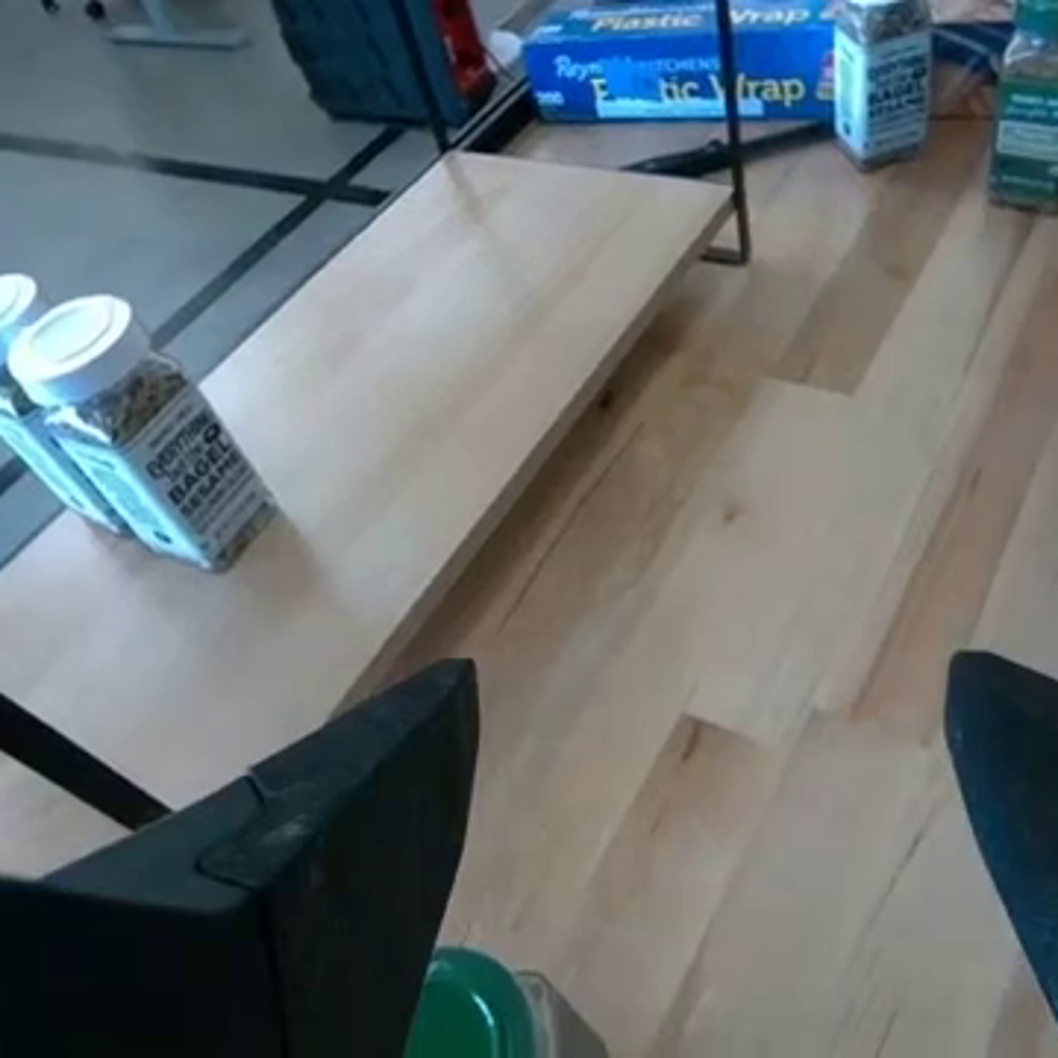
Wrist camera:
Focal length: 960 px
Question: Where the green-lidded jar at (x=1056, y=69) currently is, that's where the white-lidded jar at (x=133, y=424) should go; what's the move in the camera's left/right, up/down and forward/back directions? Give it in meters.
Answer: Right 0.383 meters, up 0.184 meters and forward 0.114 meters.

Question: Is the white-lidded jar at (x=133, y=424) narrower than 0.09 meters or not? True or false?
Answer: True.

